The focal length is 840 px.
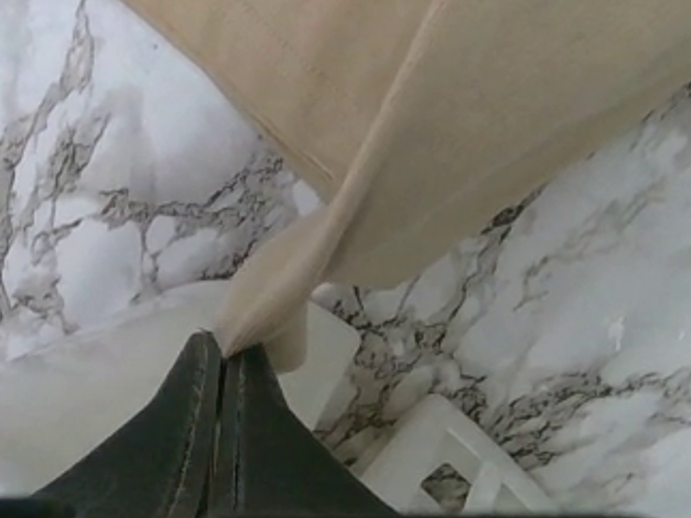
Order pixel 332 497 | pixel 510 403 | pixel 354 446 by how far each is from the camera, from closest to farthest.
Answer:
pixel 332 497 < pixel 510 403 < pixel 354 446

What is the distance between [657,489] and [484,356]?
65mm

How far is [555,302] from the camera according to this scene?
258 mm

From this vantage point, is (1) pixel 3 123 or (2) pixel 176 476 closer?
(2) pixel 176 476

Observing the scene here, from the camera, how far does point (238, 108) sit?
269mm

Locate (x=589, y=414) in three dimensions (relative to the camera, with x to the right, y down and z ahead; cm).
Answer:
(7.4, 4.8, 26.5)

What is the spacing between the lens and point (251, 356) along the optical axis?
13.1 cm

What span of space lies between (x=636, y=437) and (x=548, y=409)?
0.086 feet

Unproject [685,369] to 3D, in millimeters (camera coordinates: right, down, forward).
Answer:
(97, 32, 250)

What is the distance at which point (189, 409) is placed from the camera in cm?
10.4

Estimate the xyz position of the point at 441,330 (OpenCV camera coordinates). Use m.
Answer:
(0.030, 0.023, 0.274)

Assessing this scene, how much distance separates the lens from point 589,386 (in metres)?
0.262

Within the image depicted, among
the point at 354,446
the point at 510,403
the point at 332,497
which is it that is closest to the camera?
the point at 332,497

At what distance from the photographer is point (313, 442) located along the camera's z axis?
9.6 centimetres

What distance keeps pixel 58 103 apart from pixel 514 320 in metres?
0.178

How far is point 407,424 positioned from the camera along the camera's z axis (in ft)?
0.885

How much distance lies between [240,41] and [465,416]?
139 mm

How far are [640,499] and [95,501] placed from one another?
0.751 ft

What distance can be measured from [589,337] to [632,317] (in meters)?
0.014

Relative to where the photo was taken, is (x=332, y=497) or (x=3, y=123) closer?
(x=332, y=497)

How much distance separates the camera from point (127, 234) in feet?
1.007

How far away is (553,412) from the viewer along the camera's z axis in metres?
0.269
